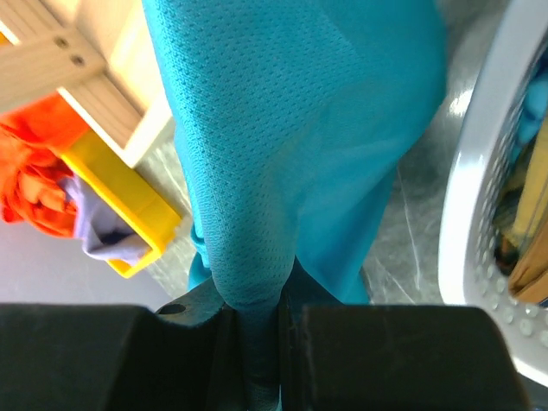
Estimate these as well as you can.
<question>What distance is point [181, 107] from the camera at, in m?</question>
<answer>Somewhere near 0.068 m.</answer>
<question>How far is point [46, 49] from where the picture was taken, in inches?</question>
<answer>Point [46, 49] sits about 12.4 in away.</answer>
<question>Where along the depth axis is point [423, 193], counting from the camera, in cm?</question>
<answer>Its depth is about 25.0 cm.</answer>
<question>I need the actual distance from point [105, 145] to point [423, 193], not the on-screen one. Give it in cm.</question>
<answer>40.2 cm or so.</answer>
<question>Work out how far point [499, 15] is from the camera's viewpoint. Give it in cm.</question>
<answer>Looks like 16.4 cm.</answer>
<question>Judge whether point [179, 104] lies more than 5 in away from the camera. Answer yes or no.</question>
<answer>No.</answer>
